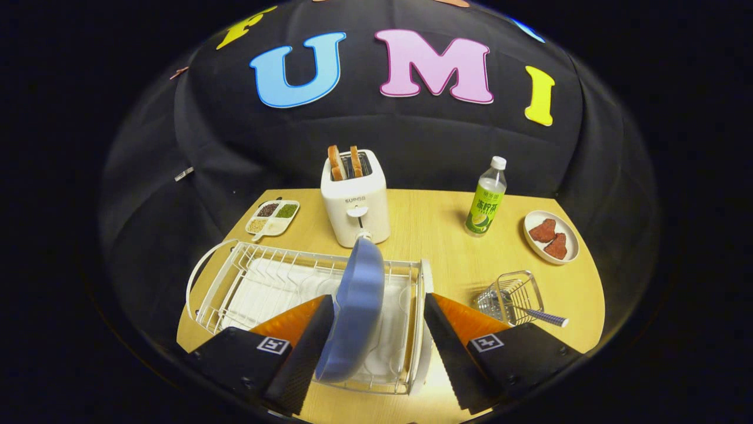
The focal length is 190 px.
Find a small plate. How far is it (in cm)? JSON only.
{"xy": [534, 218], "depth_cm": 44.1}
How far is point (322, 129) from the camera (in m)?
0.511
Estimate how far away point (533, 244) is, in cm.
36.4
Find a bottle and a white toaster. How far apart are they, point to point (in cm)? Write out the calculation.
Bottle: at (492, 184), depth: about 33.5 cm
White toaster: at (354, 196), depth: about 33.2 cm
Gap across the image: about 27.2 cm
Depth gap = 33.5 - 33.2 = 0.3 cm
Straight-line distance = sqrt(gap across the image^2 + depth gap^2) = sqrt(27.2^2 + 0.3^2) = 27.2 cm
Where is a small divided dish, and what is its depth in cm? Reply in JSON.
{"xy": [267, 224], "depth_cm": 48.7}
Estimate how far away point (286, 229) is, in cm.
48.8
